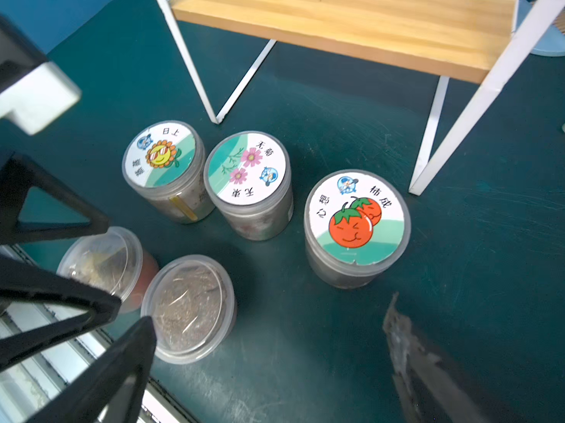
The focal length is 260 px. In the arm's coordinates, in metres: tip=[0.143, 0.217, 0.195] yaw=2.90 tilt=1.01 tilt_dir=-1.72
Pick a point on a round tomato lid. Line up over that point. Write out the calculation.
Round tomato lid: at (358, 222)
Where the gripper would land: (294, 348)
Offset right in the image ≈ 0.061 m
Offset up in the image ≈ 0.085 m
Image right, in the arm's axes = (cos(yaw), sin(yaw)) = (cos(2.90), sin(2.90)) = (-0.971, 0.239)
Image up, in the arm's axes = (-sin(yaw), cos(yaw)) = (-0.239, -0.971)
Move = offset right * image right + offset up * image up = 0.061 * (-0.971, 0.239) + 0.085 * (-0.239, -0.971) = (-0.080, -0.068) m
New position = tip + move = (0.143, 0.217) + (-0.080, -0.068) = (0.063, 0.149) m
Distance to move = sqrt((-0.080)^2 + (-0.068)^2) = 0.105 m
Lined up to begin with (within 0.02 m)? 0.105 >= 0.02, so no
